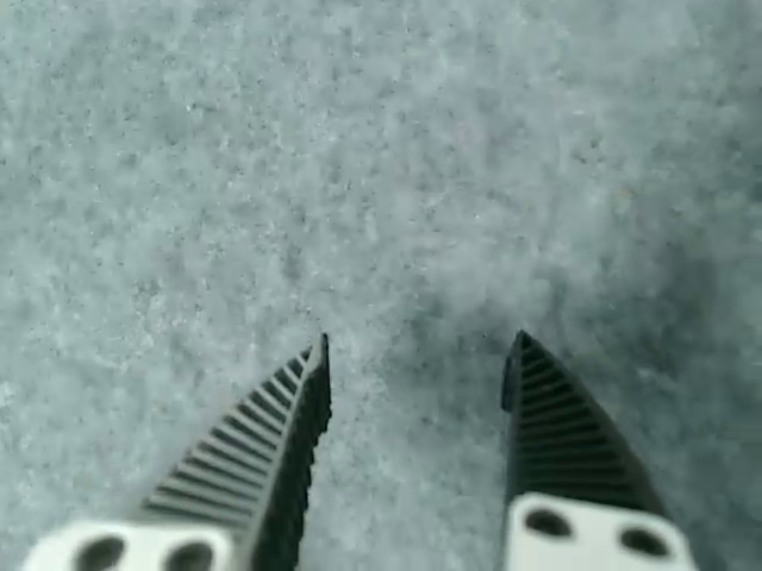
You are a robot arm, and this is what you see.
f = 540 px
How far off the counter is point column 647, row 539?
approximately 0.063 metres
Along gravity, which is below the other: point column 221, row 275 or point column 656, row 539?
point column 221, row 275
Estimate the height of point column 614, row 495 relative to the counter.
approximately 0.056 metres
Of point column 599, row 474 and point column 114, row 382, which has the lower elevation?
point column 114, row 382
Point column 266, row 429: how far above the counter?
approximately 0.056 metres
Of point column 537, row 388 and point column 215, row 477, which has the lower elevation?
point column 537, row 388
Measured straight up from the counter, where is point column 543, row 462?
approximately 0.052 metres
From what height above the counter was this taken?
approximately 0.147 metres
